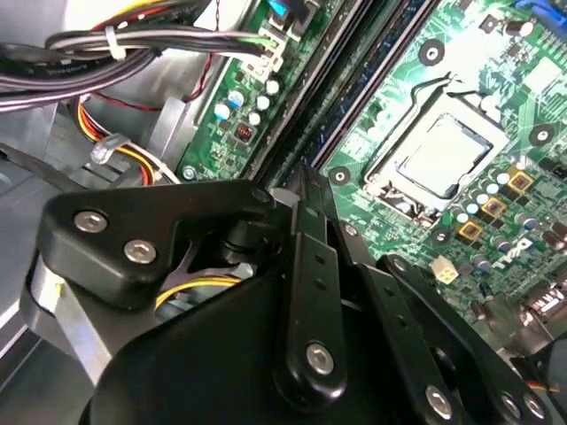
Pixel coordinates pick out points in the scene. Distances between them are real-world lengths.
From pixel 70,41 to pixel 73,340 it is 10 centimetres.
From pixel 337,397 to pixel 439,176 it is 16 centimetres.
From pixel 481,41 to pixel 53,367 it is 27 centimetres.
Pixel 439,176 is farther from the camera than pixel 337,397 by 13 centimetres.
The estimated depth of pixel 53,367 from the camera is 19 centimetres.
Of pixel 67,305 and pixel 481,41, nearest the camera position is pixel 67,305.
